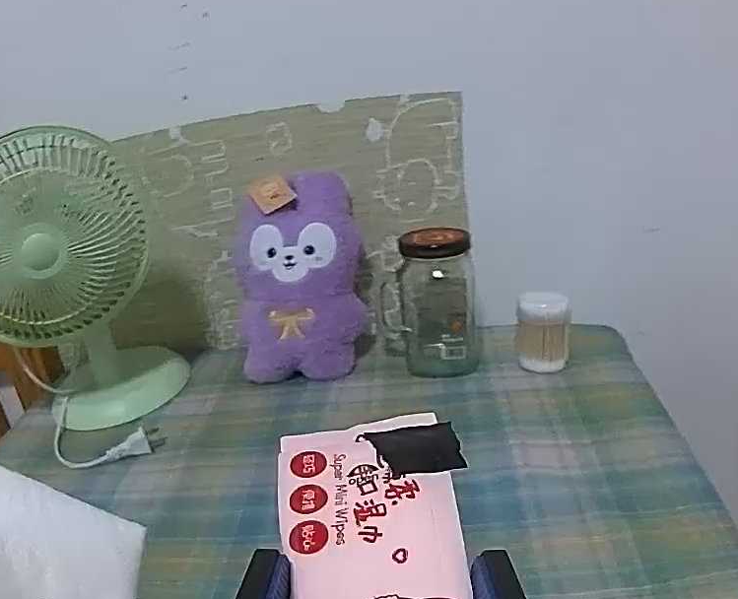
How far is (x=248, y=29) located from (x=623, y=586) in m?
0.633

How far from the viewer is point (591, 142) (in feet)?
2.097

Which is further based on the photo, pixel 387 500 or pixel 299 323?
pixel 299 323

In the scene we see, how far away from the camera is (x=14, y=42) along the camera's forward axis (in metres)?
0.621

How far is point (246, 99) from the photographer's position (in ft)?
2.121

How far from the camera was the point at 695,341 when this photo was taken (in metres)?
0.705

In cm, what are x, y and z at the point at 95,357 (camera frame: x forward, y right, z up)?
(63.4, -30.8, -5.5)

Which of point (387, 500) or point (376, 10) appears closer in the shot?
point (387, 500)

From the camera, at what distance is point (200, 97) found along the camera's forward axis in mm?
647

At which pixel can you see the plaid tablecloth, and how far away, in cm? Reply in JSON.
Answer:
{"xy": [592, 487], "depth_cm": 42.1}

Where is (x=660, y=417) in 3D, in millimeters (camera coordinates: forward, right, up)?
(498, 264, -98)

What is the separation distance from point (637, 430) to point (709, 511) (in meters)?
0.118

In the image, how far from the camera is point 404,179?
0.670 meters

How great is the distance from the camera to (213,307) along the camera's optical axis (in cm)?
73.3

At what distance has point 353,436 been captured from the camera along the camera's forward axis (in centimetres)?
14.3

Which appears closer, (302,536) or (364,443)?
(302,536)

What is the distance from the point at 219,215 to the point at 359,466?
602mm

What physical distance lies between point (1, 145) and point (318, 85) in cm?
33.3
